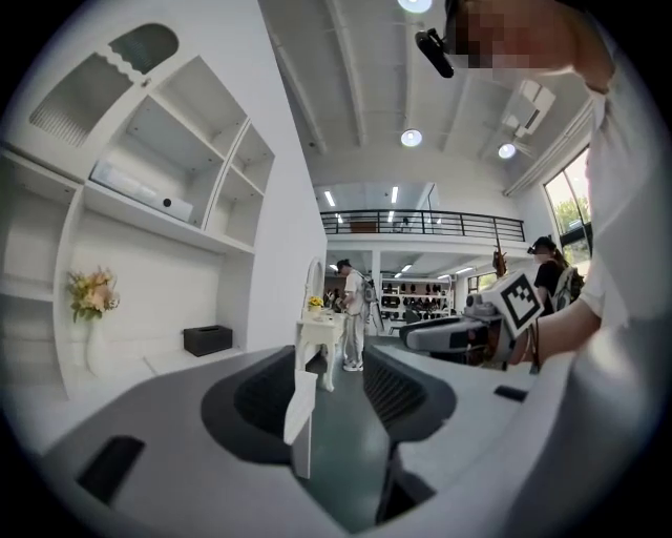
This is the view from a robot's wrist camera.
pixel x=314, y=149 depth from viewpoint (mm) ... 4412
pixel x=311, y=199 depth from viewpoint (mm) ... 1964
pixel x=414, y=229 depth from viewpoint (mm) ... 4280
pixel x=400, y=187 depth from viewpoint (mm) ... 4849
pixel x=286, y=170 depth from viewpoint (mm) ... 1272
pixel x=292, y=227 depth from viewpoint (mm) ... 1387
